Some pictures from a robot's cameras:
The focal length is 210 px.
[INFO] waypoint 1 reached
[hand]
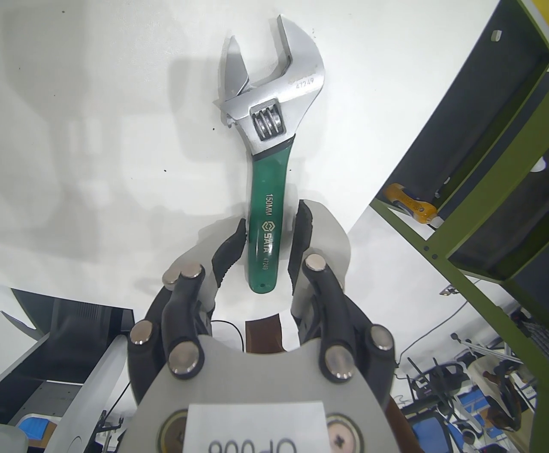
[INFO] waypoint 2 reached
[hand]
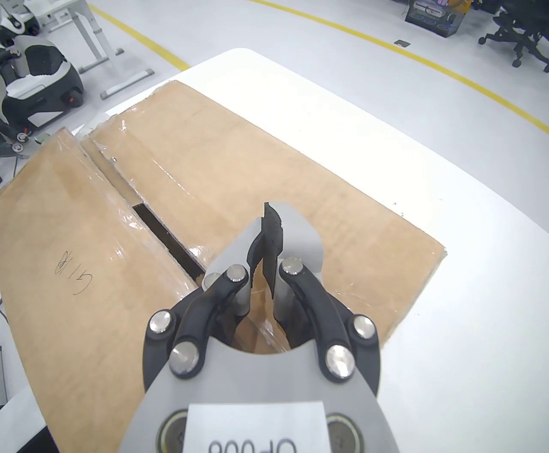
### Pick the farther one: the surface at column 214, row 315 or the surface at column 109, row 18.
surface at column 109, row 18

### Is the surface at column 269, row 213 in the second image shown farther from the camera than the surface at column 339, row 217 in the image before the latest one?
nope

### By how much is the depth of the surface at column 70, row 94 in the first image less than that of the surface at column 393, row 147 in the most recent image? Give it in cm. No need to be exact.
29

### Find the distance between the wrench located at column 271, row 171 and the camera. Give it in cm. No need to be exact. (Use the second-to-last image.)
10

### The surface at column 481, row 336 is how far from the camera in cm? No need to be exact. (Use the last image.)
23

